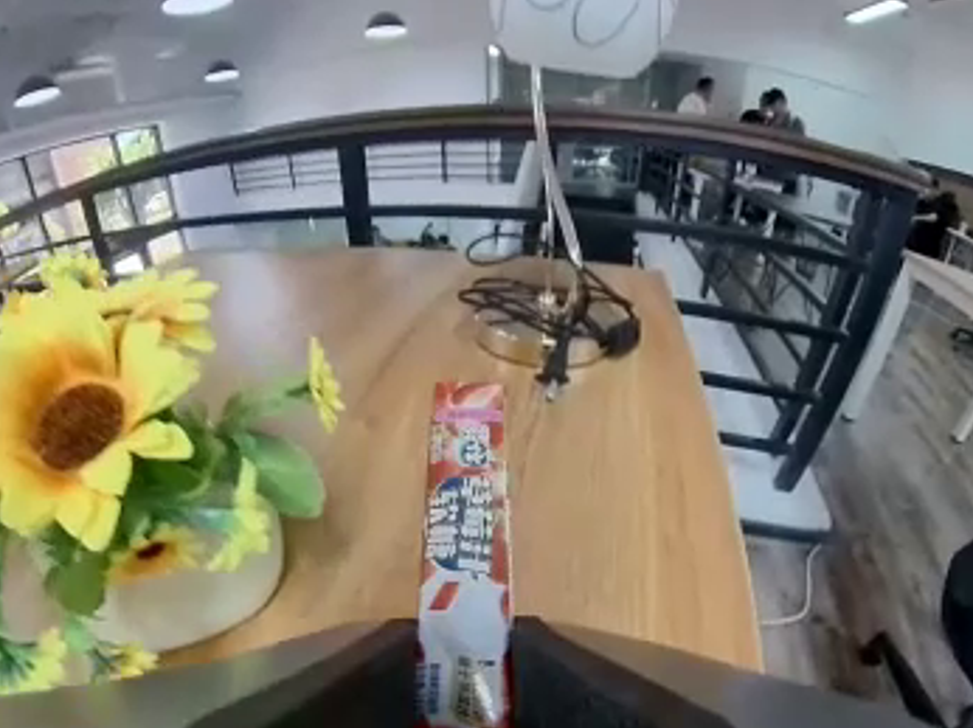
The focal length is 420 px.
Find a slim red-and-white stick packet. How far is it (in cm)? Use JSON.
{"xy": [465, 512], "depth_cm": 12.3}
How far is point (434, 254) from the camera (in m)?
0.683
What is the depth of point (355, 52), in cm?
431.1
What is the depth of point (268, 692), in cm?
6.6
